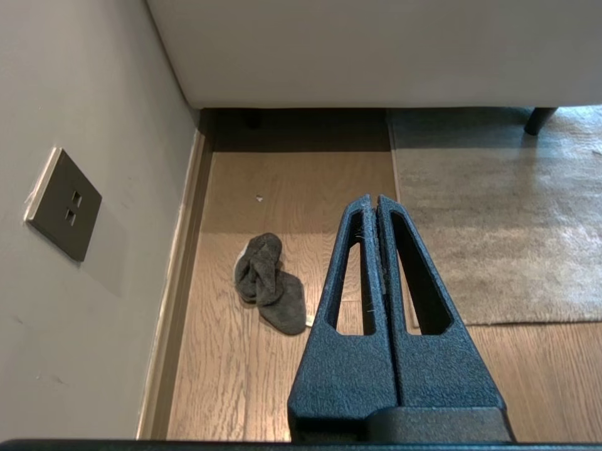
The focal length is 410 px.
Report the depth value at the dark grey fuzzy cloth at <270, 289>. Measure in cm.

69.1 cm.

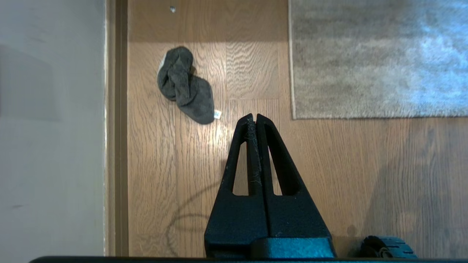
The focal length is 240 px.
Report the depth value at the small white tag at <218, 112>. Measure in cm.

58.5 cm.

